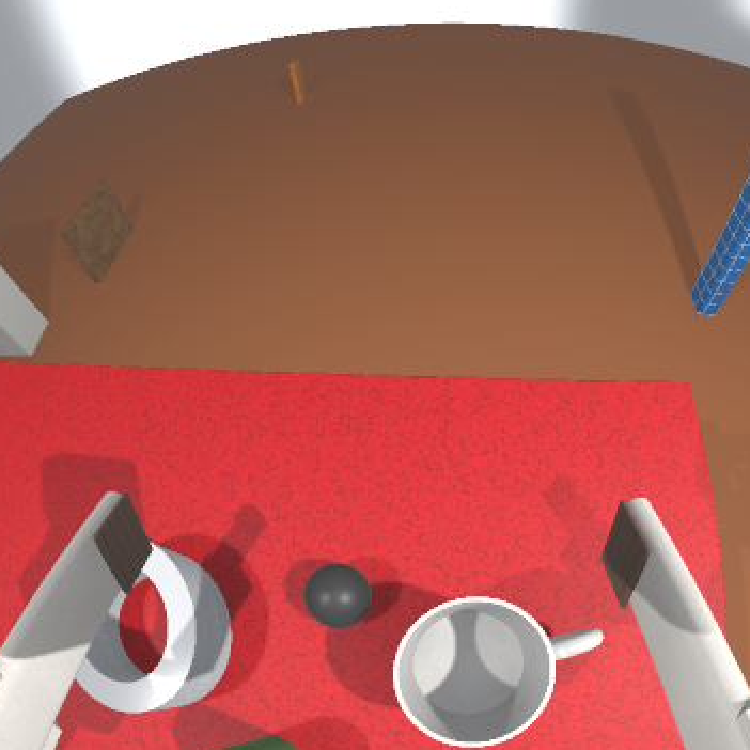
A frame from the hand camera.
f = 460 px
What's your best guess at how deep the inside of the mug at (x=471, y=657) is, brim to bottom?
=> 6 cm.
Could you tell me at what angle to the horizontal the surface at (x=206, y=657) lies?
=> 90°.
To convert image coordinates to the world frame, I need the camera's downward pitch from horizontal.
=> 57°.
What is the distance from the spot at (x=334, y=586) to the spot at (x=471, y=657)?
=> 9 cm.
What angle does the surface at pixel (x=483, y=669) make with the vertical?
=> 90°.
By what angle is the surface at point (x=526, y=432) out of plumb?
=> 90°.
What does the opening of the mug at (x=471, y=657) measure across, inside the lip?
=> 7 cm.
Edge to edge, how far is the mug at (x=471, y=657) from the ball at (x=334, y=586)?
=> 3 cm.
